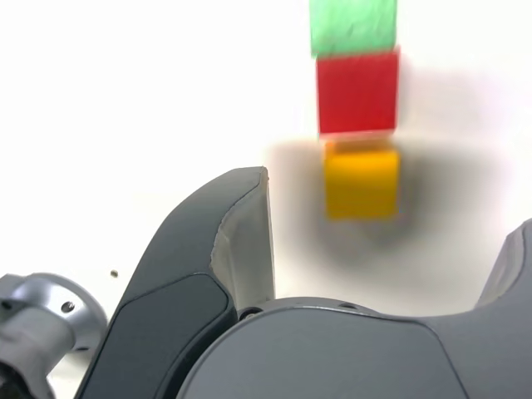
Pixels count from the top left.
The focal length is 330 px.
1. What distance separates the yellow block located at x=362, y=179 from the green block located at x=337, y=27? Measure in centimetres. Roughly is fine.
8 centimeters
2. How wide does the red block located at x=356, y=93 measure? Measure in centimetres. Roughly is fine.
4 centimeters
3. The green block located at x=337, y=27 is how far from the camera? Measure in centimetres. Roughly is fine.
15 centimeters
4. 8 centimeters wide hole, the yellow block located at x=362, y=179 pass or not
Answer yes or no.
yes
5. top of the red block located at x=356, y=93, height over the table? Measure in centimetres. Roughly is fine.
4 centimeters
